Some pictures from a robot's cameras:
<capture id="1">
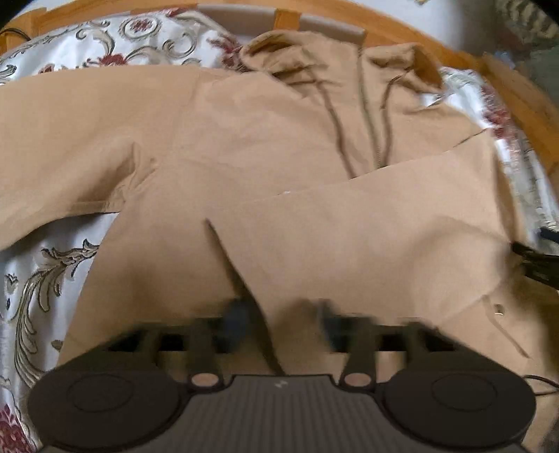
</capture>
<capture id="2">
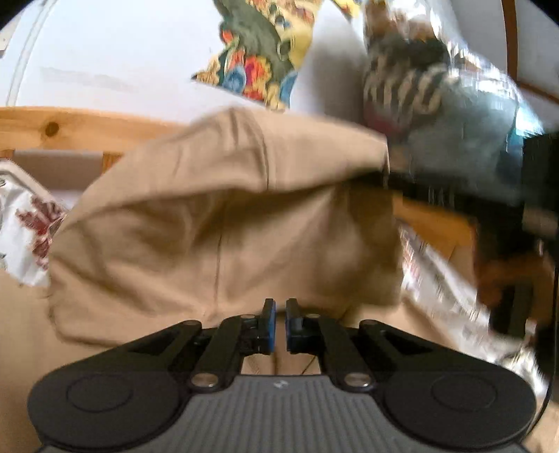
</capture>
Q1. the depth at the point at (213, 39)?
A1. roughly 14.6 in

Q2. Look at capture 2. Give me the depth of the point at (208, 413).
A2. roughly 1.7 in

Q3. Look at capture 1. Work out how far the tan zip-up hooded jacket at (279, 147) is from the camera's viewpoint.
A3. roughly 10.3 in

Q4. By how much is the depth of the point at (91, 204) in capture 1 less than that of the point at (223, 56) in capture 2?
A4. 9.5 in

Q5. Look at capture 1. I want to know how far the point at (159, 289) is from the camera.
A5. roughly 6.1 in

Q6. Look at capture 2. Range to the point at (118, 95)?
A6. roughly 12.1 in

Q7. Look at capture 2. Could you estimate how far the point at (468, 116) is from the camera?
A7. roughly 14.8 in

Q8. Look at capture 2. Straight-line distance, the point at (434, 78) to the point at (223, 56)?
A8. roughly 16.6 in

